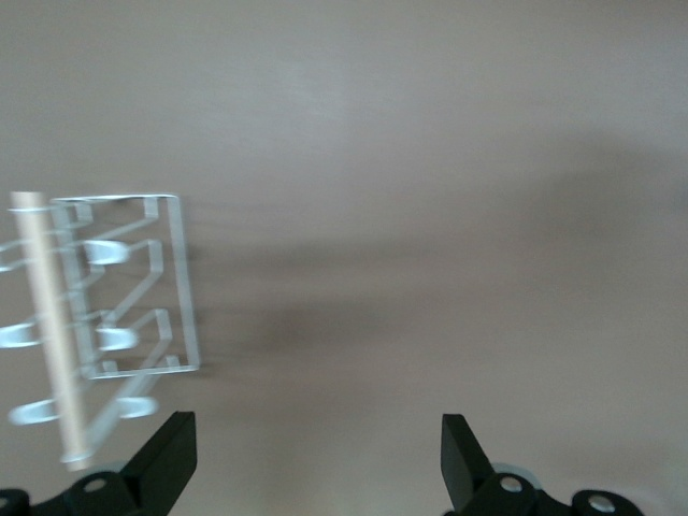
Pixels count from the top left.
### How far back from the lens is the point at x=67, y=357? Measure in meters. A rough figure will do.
About 0.35 meters.

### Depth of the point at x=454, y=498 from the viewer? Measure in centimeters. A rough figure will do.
Close to 13 centimeters.

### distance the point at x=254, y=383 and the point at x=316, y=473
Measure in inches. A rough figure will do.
Close to 7 inches.

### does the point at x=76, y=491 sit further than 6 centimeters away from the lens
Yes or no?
Yes.

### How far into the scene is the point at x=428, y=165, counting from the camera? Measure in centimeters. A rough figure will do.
Around 51 centimeters.

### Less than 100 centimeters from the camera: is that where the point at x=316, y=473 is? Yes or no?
Yes.

